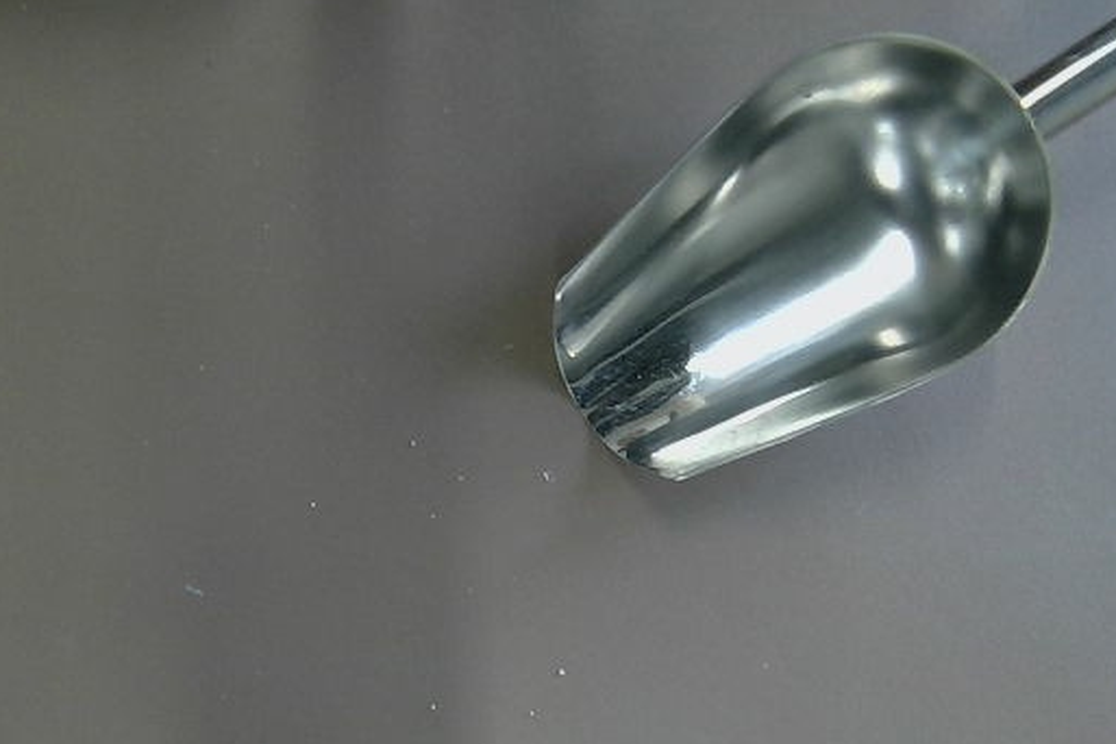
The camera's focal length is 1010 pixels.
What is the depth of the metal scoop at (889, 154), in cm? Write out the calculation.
True span ≈ 9.1 cm
Endpoints: (799, 59), (1023, 297)
Span in the image = sqrt((1023 - 799)^2 + (297 - 59)^2) = 327 px
Depth = focal length * true span / span in the image = 1010 * 9.1 / 327 = 28.1 cm
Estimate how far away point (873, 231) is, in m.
0.29
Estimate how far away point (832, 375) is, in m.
0.29
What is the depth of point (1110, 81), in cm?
27.5
